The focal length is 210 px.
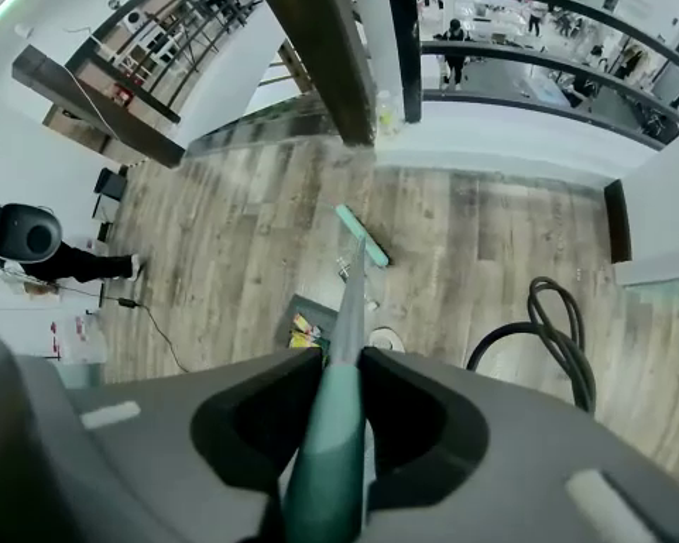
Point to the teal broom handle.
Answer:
(328,457)

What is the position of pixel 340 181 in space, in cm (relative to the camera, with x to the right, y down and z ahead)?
(0.5, -36.0, 80.4)

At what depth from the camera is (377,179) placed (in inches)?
29.83

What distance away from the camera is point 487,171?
0.629 metres

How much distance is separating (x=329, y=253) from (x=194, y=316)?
0.799 metres

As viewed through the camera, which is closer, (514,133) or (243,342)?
(514,133)

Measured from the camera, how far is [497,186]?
0.616 meters

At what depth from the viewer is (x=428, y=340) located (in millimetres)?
656

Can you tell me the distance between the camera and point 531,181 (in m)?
0.573

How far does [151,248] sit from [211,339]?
2.803 ft

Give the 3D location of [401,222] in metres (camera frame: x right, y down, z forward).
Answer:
(0.218, -0.171, 0.717)

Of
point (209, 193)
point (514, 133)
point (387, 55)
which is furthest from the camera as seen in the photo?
point (209, 193)

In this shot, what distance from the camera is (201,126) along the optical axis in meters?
1.238

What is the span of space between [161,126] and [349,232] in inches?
67.80

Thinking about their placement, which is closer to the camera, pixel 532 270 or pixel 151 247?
pixel 532 270

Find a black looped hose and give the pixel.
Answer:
[556, 346]

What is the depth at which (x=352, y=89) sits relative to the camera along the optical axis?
0.507 meters

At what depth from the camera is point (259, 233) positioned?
900mm

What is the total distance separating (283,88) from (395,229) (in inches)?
114.87
